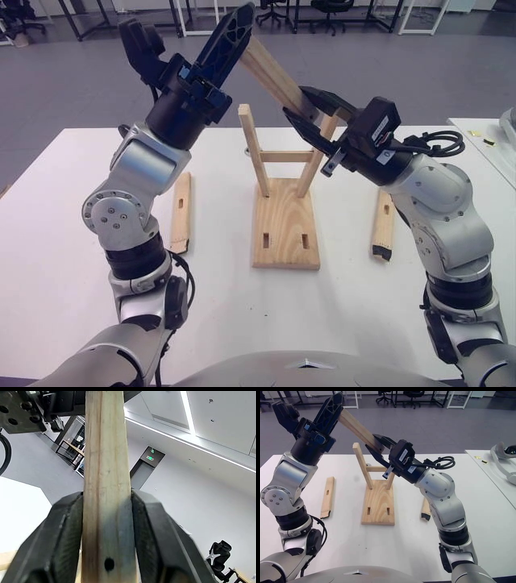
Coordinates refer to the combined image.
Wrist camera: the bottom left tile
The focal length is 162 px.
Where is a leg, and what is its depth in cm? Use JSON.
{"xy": [104, 470], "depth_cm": 10.1}
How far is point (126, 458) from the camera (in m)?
0.102
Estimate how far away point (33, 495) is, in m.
0.725
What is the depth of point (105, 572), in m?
0.082
